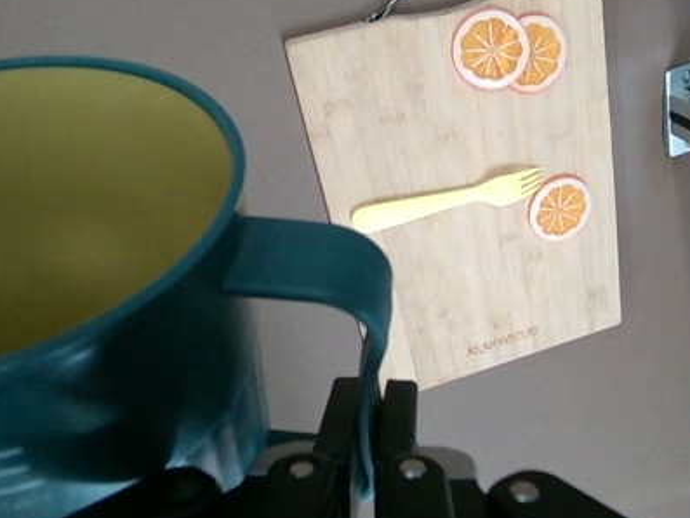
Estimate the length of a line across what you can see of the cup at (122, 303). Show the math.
True size ≈ 8.1 cm
Opposite edges: (122, 63), (122, 485)
Apparent size = 485 − 63 = 422 px
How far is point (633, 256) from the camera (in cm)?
63.1
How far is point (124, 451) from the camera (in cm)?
11.0
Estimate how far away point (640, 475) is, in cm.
76.0
